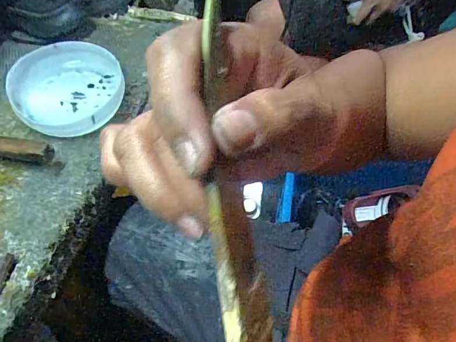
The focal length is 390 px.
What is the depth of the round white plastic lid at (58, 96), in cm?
52.5
